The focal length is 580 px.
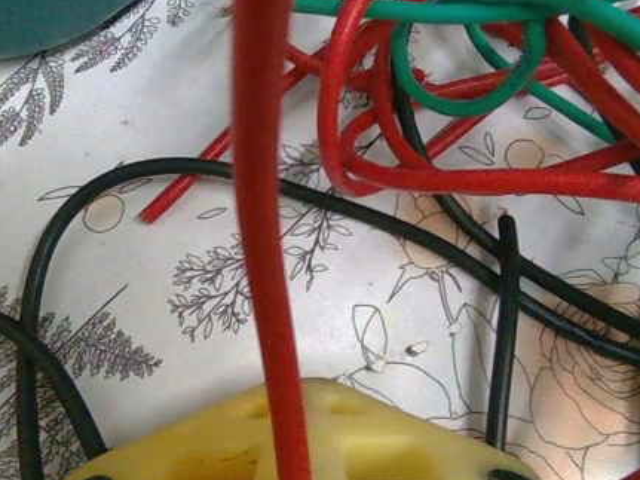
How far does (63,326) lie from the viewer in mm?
103

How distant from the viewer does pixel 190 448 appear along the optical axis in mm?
73

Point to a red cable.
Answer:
[262,214]

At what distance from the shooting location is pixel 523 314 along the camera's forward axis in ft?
0.360

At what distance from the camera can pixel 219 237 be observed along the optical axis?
11.2cm

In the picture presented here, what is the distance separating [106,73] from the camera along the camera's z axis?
12.5 cm

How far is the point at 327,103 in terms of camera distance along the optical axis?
82mm

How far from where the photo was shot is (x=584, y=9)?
0.070 metres

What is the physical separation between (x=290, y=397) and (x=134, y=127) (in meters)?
0.085

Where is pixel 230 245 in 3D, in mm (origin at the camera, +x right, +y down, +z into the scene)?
(-17, 1, 111)

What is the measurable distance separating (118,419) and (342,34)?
72 mm

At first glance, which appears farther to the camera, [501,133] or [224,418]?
[501,133]

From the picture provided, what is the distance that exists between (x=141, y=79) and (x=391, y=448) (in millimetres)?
93

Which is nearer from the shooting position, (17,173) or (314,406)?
(314,406)

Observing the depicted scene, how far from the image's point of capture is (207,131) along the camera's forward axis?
121 mm

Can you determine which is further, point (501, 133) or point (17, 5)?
point (501, 133)

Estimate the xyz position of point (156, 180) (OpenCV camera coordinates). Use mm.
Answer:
(-33, -12, 116)

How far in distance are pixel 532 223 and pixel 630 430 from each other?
0.040 meters
